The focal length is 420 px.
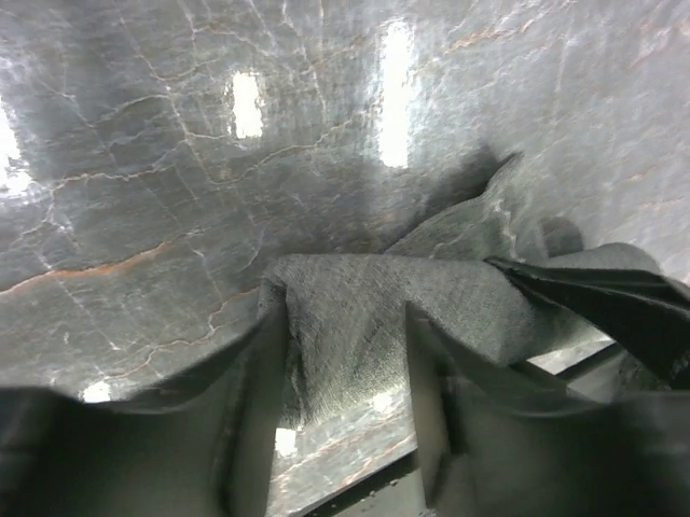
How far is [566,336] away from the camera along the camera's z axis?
0.712ft

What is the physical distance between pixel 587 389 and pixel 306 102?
1.273 ft

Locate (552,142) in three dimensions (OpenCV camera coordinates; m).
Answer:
(0.105, -0.061, 0.219)

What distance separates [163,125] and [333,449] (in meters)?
0.19

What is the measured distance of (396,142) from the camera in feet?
0.56

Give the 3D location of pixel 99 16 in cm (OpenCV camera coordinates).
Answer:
(-6.4, -6.2, 10.7)

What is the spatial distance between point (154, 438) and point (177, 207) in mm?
102

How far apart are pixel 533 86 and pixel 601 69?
0.165ft

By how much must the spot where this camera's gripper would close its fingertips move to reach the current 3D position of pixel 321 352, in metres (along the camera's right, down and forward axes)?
(-0.009, 0.015, 0.004)

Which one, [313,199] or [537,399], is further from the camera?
[313,199]

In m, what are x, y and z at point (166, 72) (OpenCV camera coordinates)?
(-0.053, -0.053, 0.119)

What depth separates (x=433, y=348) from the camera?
100mm

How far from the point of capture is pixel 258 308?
168 mm

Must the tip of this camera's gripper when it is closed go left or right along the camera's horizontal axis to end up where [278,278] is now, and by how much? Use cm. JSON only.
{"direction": "left", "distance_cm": 2.5}

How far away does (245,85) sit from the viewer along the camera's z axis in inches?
5.18

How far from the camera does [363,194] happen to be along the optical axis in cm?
17.2

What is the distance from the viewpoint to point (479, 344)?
18.9 centimetres

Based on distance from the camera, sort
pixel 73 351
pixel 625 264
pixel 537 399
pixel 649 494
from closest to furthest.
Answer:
pixel 649 494
pixel 537 399
pixel 73 351
pixel 625 264

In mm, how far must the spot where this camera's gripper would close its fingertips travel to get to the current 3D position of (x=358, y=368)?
24

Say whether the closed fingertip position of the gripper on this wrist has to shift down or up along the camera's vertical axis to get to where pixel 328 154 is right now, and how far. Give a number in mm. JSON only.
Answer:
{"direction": "up", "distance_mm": 58}

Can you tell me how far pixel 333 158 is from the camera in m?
0.16

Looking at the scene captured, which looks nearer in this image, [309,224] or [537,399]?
[537,399]

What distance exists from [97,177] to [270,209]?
2.17 inches

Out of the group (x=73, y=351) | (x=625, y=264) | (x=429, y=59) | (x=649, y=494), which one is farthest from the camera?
(x=625, y=264)

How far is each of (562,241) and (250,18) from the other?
8.78 inches

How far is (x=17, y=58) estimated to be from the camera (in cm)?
10.3
